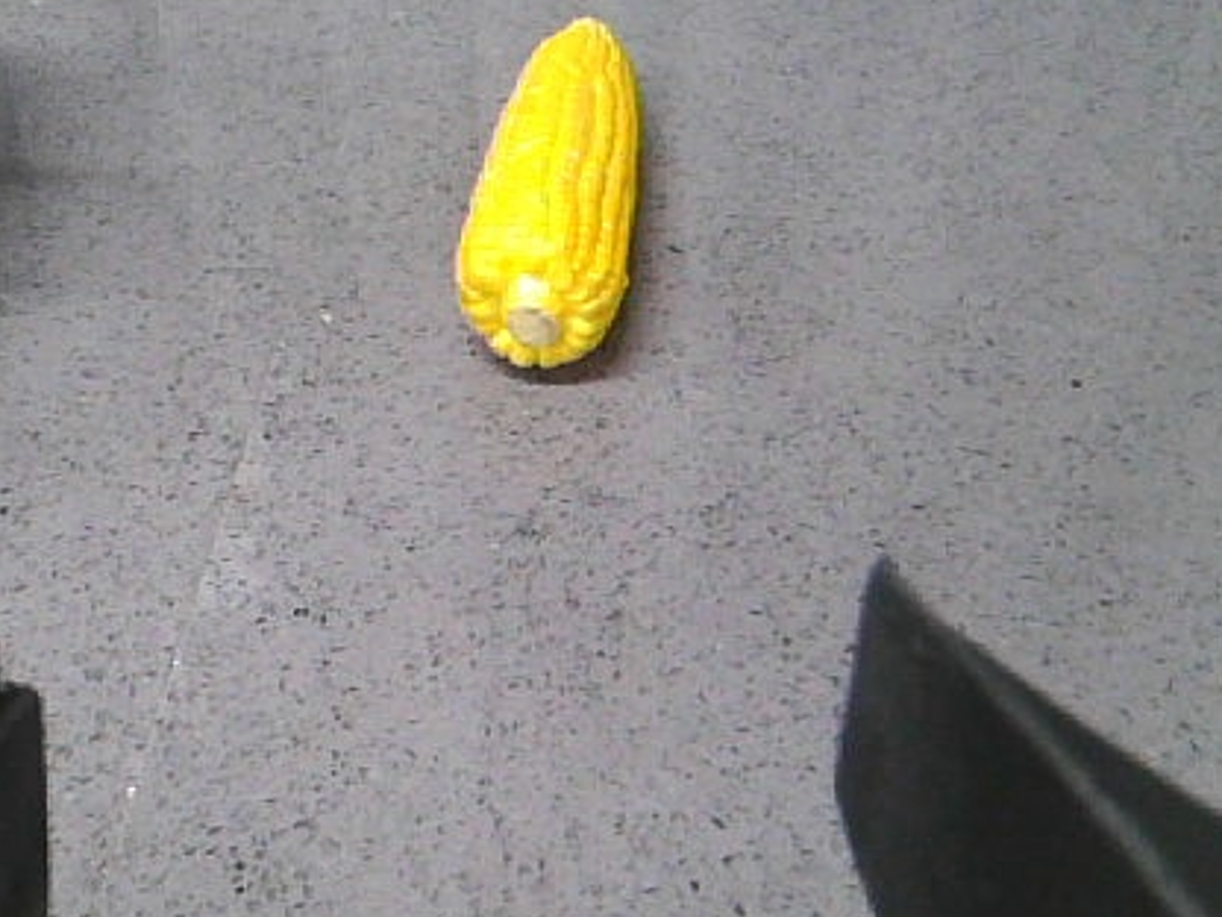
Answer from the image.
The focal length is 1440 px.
Find the true width of the yellow corn. Measure in m. 0.049
The yellow corn is how far from the camera in m? 0.410
